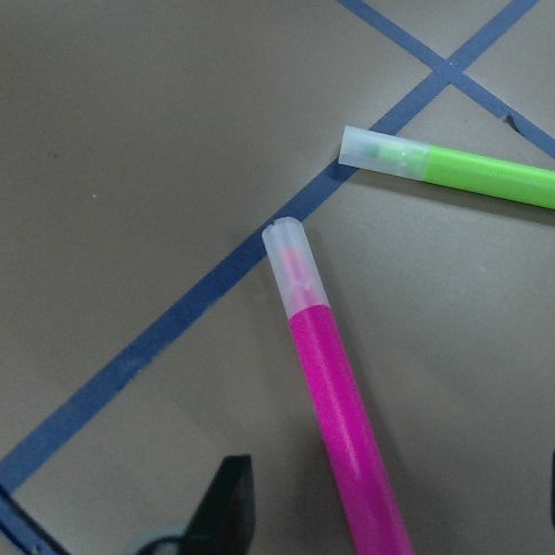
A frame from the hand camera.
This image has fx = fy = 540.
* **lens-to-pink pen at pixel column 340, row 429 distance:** 16.8 cm
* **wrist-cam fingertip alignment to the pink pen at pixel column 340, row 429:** left 1.8 cm, up 0.9 cm
